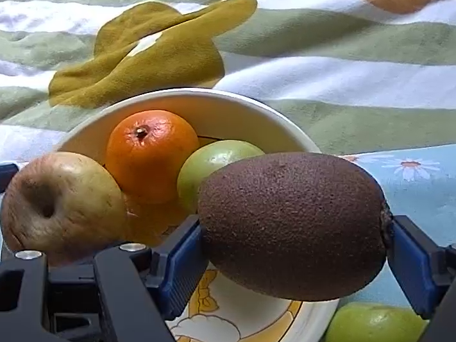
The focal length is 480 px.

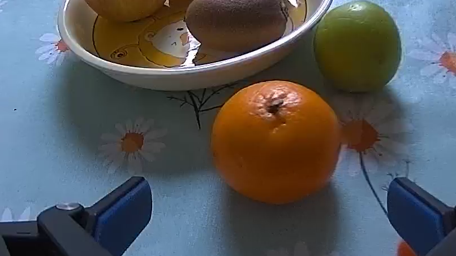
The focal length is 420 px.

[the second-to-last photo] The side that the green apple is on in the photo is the right.
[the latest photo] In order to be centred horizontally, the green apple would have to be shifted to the left.
